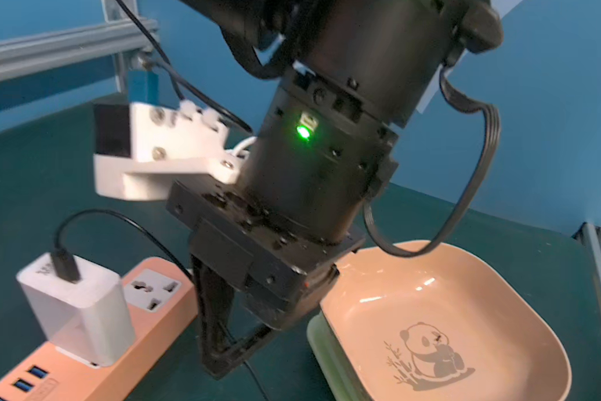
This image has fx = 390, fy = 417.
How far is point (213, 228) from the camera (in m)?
0.137
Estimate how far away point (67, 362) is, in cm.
22.6
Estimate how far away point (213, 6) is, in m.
0.127
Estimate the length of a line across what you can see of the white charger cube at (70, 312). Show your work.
Actual span ≈ 5.2 cm
Opposite edges: (42, 327), (121, 286)
Span in the image = √((121 − 42)² + (327 − 286)²) = 89 px
